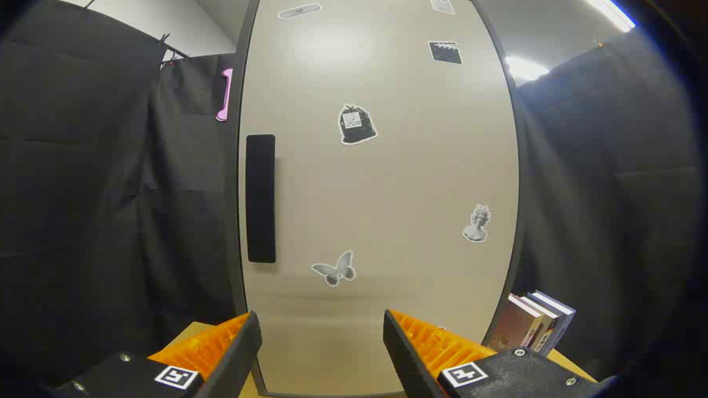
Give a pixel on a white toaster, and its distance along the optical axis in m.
The camera can't see the white toaster from here.

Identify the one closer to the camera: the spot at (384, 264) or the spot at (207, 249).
The spot at (384, 264)

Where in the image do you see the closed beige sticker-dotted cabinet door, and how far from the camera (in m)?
(379, 187), 0.297 meters

